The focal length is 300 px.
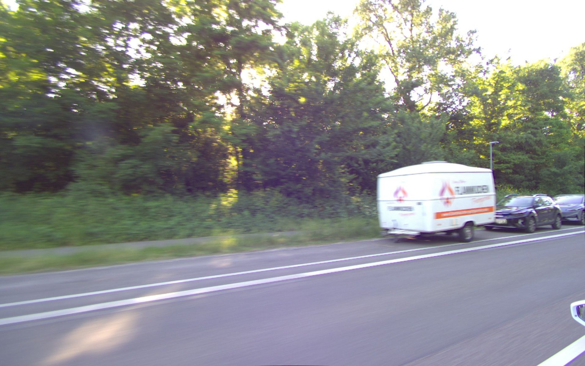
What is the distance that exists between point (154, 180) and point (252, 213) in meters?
4.41

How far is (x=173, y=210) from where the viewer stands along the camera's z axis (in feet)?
38.5

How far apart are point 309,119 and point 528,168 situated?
1187 inches

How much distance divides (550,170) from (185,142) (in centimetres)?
3500

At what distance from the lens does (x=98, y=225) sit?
991cm

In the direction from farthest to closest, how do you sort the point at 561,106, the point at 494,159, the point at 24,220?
the point at 561,106 → the point at 494,159 → the point at 24,220

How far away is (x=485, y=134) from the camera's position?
31.1m

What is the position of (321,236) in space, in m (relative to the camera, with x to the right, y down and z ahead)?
(0.91, 1.67, 10.09)

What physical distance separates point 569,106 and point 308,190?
3948cm

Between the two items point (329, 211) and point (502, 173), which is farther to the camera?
point (502, 173)

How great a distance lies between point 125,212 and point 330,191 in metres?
9.82

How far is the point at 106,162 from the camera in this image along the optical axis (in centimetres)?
1261

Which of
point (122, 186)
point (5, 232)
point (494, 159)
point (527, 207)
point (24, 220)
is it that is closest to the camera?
point (5, 232)

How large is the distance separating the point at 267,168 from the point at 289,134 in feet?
6.05

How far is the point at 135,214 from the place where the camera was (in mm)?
10732

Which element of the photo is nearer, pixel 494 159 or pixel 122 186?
pixel 122 186

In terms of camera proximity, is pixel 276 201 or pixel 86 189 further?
pixel 276 201

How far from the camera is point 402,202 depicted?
9.37 meters

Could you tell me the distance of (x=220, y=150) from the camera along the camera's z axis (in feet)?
61.5

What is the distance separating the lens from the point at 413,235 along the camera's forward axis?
10756 millimetres

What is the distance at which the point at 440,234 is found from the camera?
11.0 meters

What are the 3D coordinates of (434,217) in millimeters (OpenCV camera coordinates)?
(4094, 923, 8790)

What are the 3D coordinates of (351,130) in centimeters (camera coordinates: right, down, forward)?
(268, -252, 1422)
